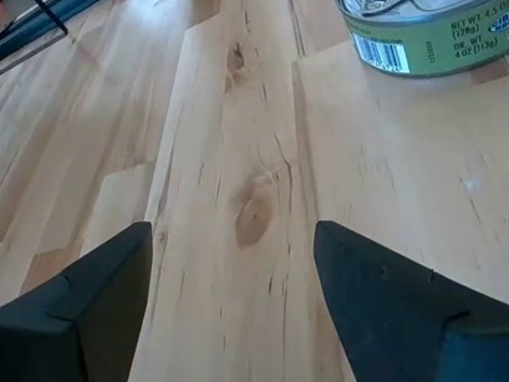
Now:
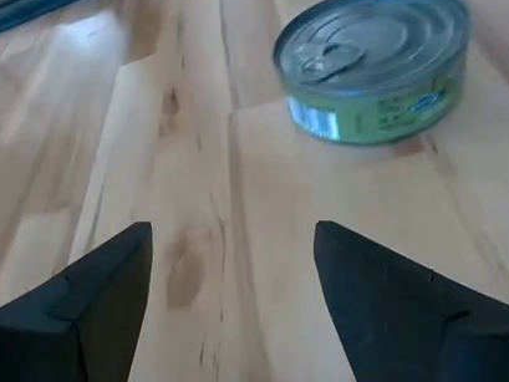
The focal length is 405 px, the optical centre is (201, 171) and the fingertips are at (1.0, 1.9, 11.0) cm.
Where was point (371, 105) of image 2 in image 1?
[443, 29]
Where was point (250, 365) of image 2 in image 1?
[318, 293]
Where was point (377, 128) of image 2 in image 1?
[453, 55]
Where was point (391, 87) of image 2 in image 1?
[465, 7]
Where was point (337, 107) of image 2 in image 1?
[404, 37]
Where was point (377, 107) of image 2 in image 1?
[450, 31]
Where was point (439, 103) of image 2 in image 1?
out of view
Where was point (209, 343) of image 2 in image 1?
[277, 274]
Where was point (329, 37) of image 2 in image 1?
out of view
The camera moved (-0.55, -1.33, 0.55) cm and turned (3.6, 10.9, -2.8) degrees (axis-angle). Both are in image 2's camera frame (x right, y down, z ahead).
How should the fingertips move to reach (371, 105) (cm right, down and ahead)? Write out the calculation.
Match in image 1: (443, 29)
Lens distortion: small
With the camera's turn undone = (443, 29) rotated by (-3.6, -10.9, 2.8) degrees = (350, 77)
Shift in y = 77 - 105 = -28 px
Pixels from centre = 77 - 171 = -94 px
Depth = (focal length · move down - pixels from centre · move ahead) / shift = (405 · (-1.33) - (-94) · 0.55) / (-28) = (-538.65 - (-51.7)) / (-28) = -486.95 / (-28) = 17.4 cm
Right of the camera = (x - centre x) · depth / focal length = (371 - 201) · 17.4 / 405 = 7.3 cm
Down from the camera = (y - centre y) · depth / focal length = (105 - 171) · 17.4 / 405 = -2.8 cm
From the fingertips = (right, down, depth) - fingertips = (7.3, -2.8, 17.4) - (1.0, 1.9, 11.0) = (6.3, -4.7, 6.4) cm
Between the fingers? no
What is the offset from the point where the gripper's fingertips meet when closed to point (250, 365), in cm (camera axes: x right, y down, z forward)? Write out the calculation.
Match in image 1: (318, 293)
Lens distortion: small
With the camera's turn undone = (318, 293) rotated by (-3.6, -10.9, 2.8) degrees = (233, 320)
Shift in y = 320 - 365 = -45 px
Pixels from centre = 320 - 171 = 149 px
Depth = (focal length · move down - pixels from centre · move ahead) / shift = (405 · (-1.33) - 149 · 0.55) / (-45) = (-538.65 - 81.95) / (-45) = -620.6 / (-45) = 13.8 cm
Right of the camera = (x - centre x) · depth / focal length = (250 - 201) · 13.8 / 405 = 1.7 cm
Down from the camera = (y - centre y) · depth / focal length = (365 - 171) · 13.8 / 405 = 6.6 cm
From the fingertips = (right, down, depth) - fingertips = (1.7, 6.6, 13.8) - (1.0, 1.9, 11.0) = (0.7, 4.7, 2.8) cm
Between the fingers? no
